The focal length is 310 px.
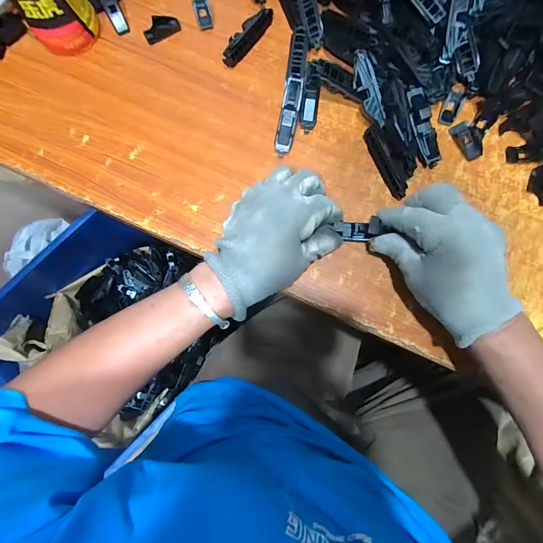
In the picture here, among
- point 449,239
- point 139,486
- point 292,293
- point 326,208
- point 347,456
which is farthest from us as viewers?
point 347,456

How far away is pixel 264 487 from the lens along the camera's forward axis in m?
0.25

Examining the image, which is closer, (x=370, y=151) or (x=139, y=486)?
(x=139, y=486)

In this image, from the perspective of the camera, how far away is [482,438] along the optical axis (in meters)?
0.44

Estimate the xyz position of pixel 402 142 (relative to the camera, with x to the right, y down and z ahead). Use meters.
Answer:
(0.130, -0.128, 0.310)

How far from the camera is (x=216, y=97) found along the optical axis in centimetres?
35.1

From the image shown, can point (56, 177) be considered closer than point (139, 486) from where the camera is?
No

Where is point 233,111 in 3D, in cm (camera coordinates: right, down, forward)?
(-4.3, -18.0, 35.0)

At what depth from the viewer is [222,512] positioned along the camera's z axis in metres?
0.22

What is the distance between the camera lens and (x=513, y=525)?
40.3 centimetres

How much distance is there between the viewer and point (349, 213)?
0.33 m

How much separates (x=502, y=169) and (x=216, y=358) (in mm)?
403

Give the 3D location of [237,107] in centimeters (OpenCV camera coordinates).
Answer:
(-3.9, -18.5, 35.0)

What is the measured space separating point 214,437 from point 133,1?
1.665 ft

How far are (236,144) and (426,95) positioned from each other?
0.664 ft

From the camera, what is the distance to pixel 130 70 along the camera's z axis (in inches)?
14.05

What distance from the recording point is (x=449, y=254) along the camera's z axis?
23.9 cm

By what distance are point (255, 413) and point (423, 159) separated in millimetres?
336

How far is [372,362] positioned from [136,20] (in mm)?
651

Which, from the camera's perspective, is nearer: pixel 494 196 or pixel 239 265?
pixel 239 265

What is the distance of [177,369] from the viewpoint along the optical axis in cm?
70.7

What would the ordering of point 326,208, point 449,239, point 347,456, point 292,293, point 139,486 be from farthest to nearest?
1. point 347,456
2. point 292,293
3. point 326,208
4. point 449,239
5. point 139,486

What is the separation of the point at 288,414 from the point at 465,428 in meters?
0.29
